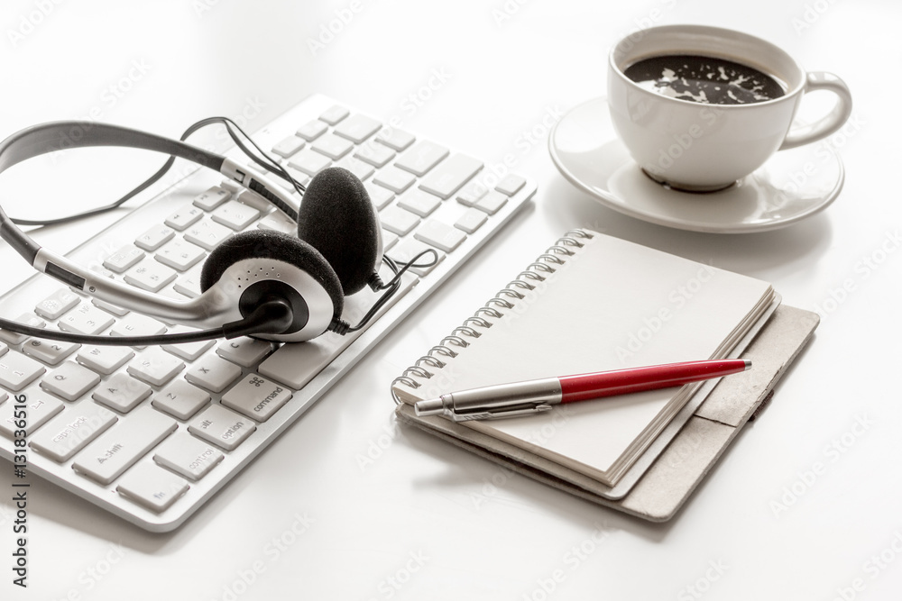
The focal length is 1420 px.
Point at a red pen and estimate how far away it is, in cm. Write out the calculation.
Location: (571, 388)
Endpoints: (417, 413), (750, 364)
Apparent size = sqrt((750 - 417)^2 + (413 - 364)^2) = 337 px
True size: about 12.7 cm
Distance = focal length * true size / apparent size = 1420 * 12.7 / 337 = 53.5 cm
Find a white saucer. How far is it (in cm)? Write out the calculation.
Location: (692, 212)
Endpoints: (551, 158), (830, 201)
Apparent size = sqrt((830 - 551)^2 + (201 - 158)^2) = 282 px
True size: about 13.1 cm
Distance = focal length * true size / apparent size = 1420 * 13.1 / 282 = 66.0 cm
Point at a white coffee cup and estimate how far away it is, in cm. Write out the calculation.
Location: (713, 126)
Endpoints: (610, 108), (850, 112)
Apparent size = sqrt((850 - 610)^2 + (112 - 108)^2) = 240 px
True size: about 10.7 cm
Distance = focal length * true size / apparent size = 1420 * 10.7 / 240 = 63.3 cm
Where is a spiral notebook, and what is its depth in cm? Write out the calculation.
Location: (580, 338)
Endpoints: (407, 421), (771, 287)
Apparent size = sqrt((771 - 407)^2 + (421 - 287)^2) = 388 px
True size: about 15.5 cm
Distance = focal length * true size / apparent size = 1420 * 15.5 / 388 = 56.7 cm
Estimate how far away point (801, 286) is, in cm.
62.4
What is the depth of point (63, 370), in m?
0.557
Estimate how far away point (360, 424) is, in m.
0.556
